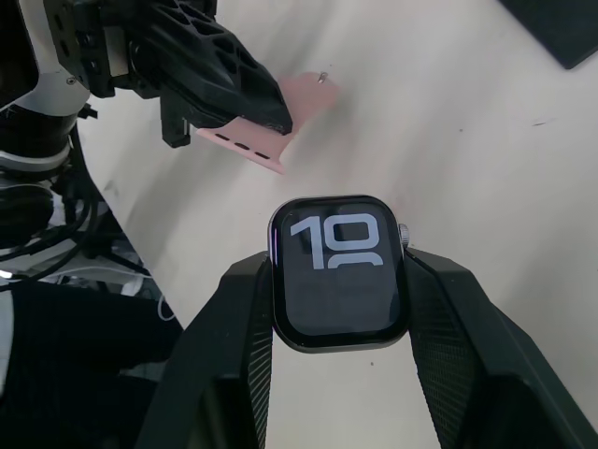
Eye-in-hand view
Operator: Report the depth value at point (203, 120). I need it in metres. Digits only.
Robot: 0.133
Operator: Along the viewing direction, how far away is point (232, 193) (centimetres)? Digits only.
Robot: 26.4
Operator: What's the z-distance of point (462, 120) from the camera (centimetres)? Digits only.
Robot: 16.6
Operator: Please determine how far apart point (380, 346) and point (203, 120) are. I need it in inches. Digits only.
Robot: 3.8
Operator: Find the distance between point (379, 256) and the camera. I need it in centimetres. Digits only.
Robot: 9.5
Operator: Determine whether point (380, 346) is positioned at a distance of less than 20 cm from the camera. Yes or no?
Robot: yes
